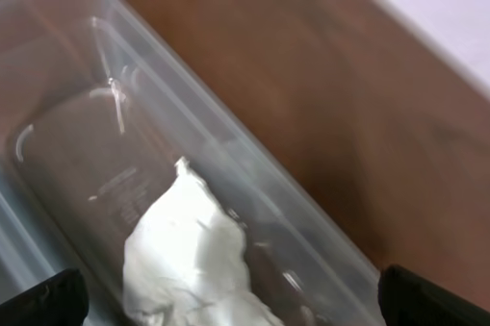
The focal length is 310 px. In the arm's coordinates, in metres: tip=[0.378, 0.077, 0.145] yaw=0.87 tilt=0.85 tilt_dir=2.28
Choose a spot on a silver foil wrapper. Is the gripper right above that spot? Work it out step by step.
Silver foil wrapper: at (186, 273)
Going straight down, the gripper lands at: (194, 291)
Offset right in the image ≈ -0.007 m
Offset up in the image ≈ 0.011 m
Image right, in the arm's axes = (cos(yaw), sin(yaw)) = (cos(0.87), sin(0.87)) = (0.645, 0.764)
Image up, in the arm's axes = (-sin(yaw), cos(yaw)) = (-0.764, 0.645)
Move = offset right × image right + offset up × image up = -0.007 × (0.645, 0.764) + 0.011 × (-0.764, 0.645) = (-0.013, 0.002) m
New position = tip + move = (0.378, 0.077) + (-0.013, 0.002) = (0.365, 0.079) m
Length of the move = √((-0.013)² + 0.002²) = 0.013 m
Lined up (within 0.02 m)? 0.013 < 0.02, so yes
